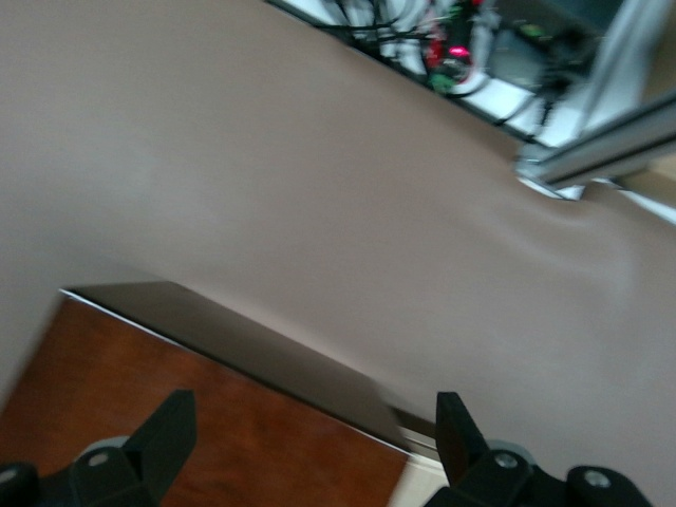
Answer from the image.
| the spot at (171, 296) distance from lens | 41 centimeters |
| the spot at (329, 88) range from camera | 50 centimeters |
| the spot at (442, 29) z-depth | 51 centimeters |
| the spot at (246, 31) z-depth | 49 centimeters |
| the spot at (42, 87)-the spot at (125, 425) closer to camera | the spot at (125, 425) |
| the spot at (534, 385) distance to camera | 51 centimeters |
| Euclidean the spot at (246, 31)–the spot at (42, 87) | 25 centimeters |
